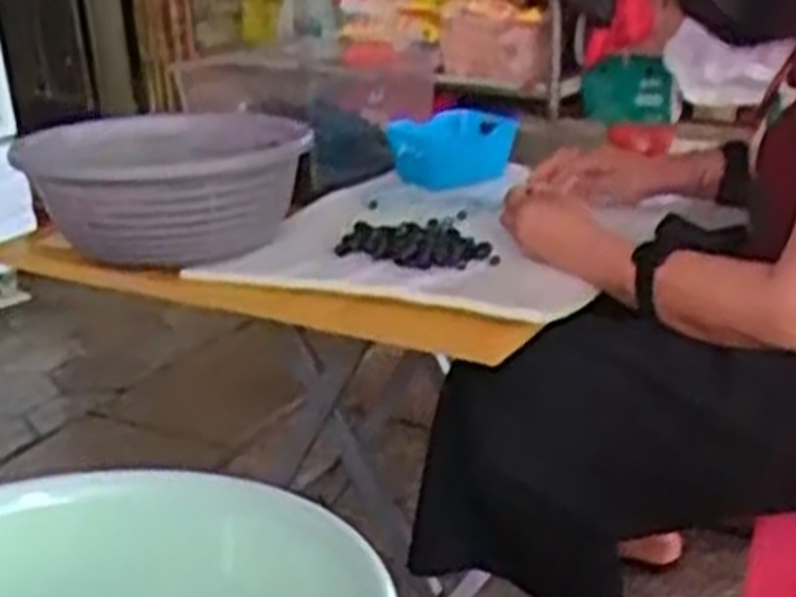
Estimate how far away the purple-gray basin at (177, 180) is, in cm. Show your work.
Opposite edges: (7, 154), (312, 145)
Actual size ~ 33.2 cm
Size in pixels = sqrt((312 - 7)**2 + (154 - 145)**2) = 305 px
Focal length ~ 1180 px
Distance = focal length * actual size / size in pixels = 1180 * 33.2 / 305 = 128.4 cm
